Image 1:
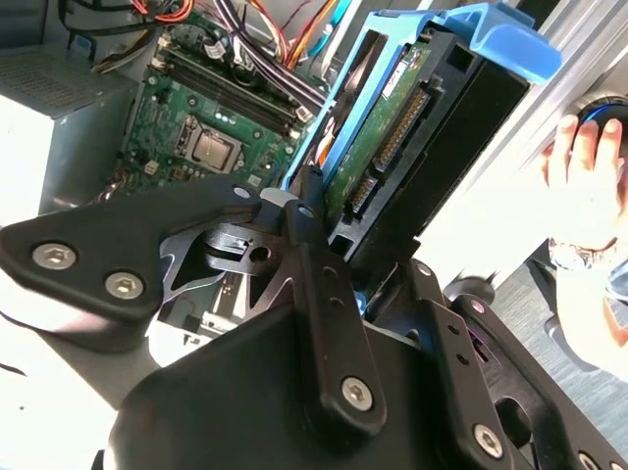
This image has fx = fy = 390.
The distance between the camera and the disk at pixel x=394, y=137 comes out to 11 cm.
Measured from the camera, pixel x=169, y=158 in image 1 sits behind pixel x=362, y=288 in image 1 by 31 cm.
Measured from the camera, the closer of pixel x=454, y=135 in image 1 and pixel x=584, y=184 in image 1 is pixel x=454, y=135 in image 1.
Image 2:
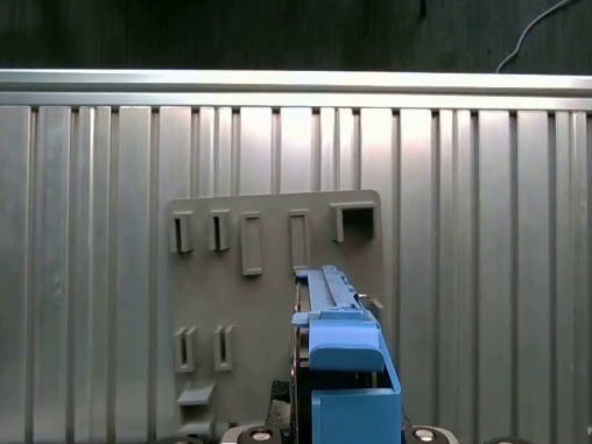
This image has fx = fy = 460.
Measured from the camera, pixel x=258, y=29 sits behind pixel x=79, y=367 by 82 cm.
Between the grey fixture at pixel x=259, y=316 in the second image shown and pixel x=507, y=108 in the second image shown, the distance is 32 cm.
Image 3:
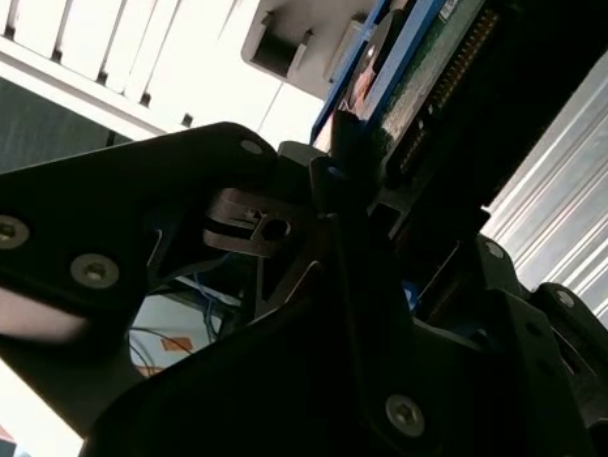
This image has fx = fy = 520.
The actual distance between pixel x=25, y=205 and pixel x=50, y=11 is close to 42 cm.
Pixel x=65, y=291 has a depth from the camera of 7 cm.
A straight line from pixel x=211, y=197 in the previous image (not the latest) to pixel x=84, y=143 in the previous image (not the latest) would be 14 cm long.
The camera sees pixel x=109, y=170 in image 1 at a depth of 44 cm.
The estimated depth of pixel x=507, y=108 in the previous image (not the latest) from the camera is 45 cm.
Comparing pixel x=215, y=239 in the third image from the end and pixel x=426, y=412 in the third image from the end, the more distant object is pixel x=215, y=239 in the third image from the end.
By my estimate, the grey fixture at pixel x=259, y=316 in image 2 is 45 cm from the camera.
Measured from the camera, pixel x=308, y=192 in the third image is 12 cm away.
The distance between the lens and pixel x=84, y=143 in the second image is 45 cm.
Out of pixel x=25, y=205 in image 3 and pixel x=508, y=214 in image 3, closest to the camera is pixel x=25, y=205 in image 3.
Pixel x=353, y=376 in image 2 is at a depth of 11 cm.
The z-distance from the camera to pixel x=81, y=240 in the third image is 8 cm.
